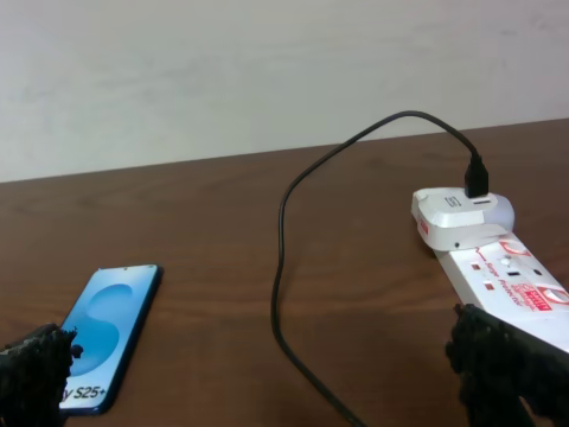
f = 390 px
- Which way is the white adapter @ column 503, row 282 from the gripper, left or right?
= right
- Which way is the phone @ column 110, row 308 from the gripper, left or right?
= left
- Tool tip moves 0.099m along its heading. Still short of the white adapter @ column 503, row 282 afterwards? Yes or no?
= Yes
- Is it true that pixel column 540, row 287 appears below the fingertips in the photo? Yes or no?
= No
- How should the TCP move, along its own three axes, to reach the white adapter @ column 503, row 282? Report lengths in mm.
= right by 187, down by 93, forward by 164
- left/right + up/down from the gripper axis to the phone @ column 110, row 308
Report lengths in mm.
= left by 125, down by 152
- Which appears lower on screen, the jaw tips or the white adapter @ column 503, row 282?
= The jaw tips
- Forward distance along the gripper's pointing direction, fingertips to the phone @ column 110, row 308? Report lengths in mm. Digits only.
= 207
